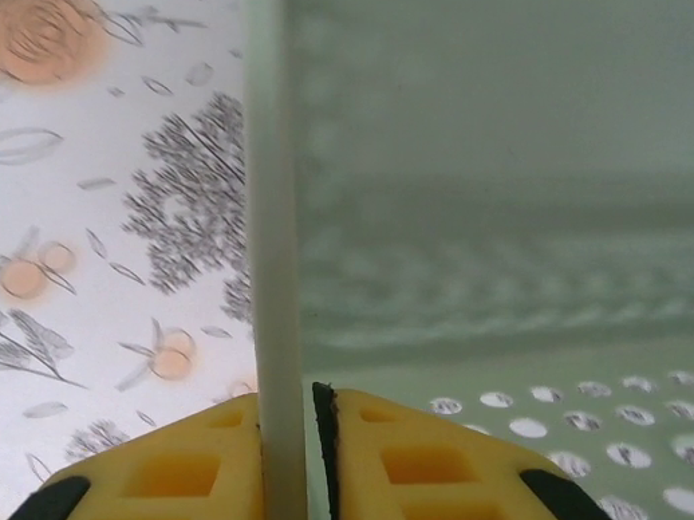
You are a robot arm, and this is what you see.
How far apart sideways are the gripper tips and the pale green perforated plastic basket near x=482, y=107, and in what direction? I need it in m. Roughly 0.055 meters right.
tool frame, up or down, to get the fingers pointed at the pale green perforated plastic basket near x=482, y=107 The gripper should go up.
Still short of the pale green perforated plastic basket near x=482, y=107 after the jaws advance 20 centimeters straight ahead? Nope.
